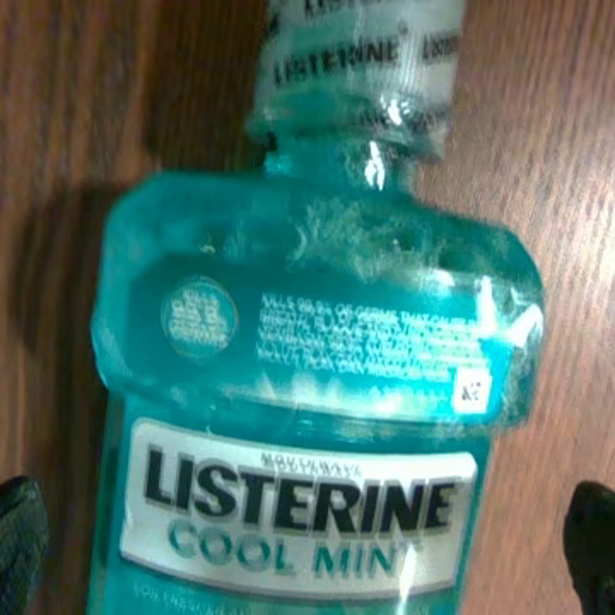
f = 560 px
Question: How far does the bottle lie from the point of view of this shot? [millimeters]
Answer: 78 mm

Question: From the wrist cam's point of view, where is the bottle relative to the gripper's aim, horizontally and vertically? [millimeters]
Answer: Right: 2 mm / up: 37 mm

